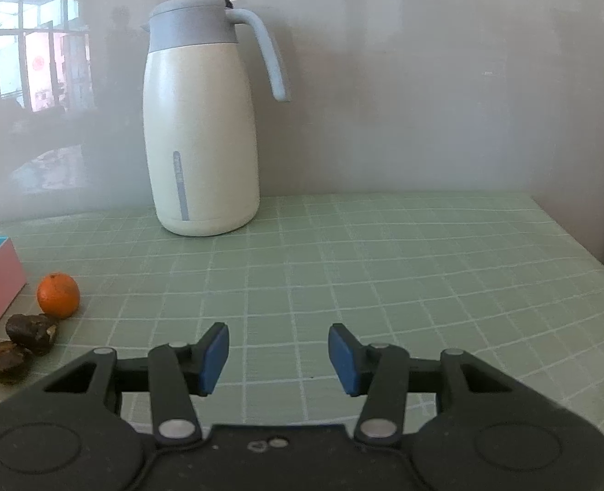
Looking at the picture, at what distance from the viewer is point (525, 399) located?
5.9cm

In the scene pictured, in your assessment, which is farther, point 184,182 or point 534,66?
point 534,66

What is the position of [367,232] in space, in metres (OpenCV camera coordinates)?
(0.074, -0.014, 0.384)

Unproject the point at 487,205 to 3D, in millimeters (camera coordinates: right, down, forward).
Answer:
(279, -60, 459)

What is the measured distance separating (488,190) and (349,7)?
36.1 cm

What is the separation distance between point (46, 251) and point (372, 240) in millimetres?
401

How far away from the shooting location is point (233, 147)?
34.4 cm

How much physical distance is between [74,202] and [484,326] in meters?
0.575

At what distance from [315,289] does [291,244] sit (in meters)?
0.080

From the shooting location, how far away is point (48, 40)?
335mm

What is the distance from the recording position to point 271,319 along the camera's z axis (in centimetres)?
26.3

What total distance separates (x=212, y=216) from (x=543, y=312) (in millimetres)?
350

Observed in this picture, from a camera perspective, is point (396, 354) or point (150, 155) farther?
point (150, 155)

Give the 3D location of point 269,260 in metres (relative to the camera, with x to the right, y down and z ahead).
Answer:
(-0.032, 0.015, 0.336)

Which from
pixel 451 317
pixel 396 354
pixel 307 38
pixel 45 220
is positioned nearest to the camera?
pixel 396 354

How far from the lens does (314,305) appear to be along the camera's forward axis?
10.98 inches

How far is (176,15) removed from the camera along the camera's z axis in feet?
0.884

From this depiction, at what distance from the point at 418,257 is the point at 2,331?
1.382 ft

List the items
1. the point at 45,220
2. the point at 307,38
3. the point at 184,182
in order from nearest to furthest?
the point at 184,182
the point at 307,38
the point at 45,220

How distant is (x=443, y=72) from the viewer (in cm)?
42.3

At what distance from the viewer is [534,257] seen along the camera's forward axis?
0.338m

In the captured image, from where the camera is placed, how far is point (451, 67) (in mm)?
420

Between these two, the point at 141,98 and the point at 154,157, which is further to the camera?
the point at 141,98
